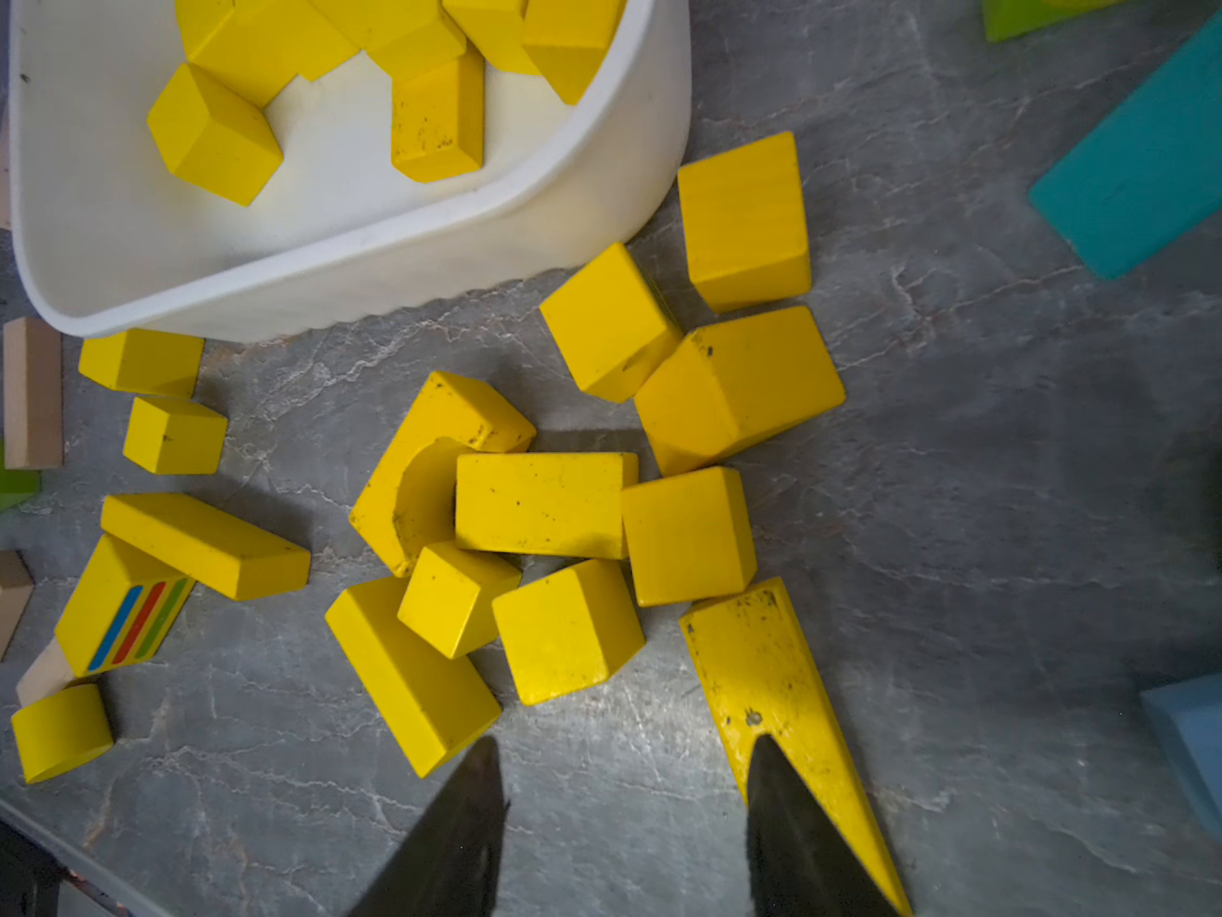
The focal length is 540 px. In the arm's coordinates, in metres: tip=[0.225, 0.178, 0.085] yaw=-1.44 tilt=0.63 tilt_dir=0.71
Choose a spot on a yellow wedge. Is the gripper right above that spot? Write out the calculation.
Yellow wedge: pixel (762, 664)
Spot straight below the gripper: (698, 672)
Gap right in the picture ≈ 0.017 m
Gap up in the picture ≈ 0.004 m
Picture right, in the arm's axes = (cos(yaw), sin(yaw)) = (cos(-1.44), sin(-1.44)) = (0.130, -0.991)
Picture up, in the arm's axes = (-sin(yaw), cos(yaw)) = (0.991, 0.130)
Move = gap right × picture right + gap up × picture up = 0.017 × (0.130, -0.991) + 0.004 × (0.991, 0.130) = (0.006, -0.016) m
Target = tip + move = (0.225, 0.178) + (0.006, -0.016) = (0.231, 0.162) m
Distance to move = √(0.006² + (-0.016)²) = 0.017 m
Lined up (within 0.02 m)? 0.017 < 0.02, so yes
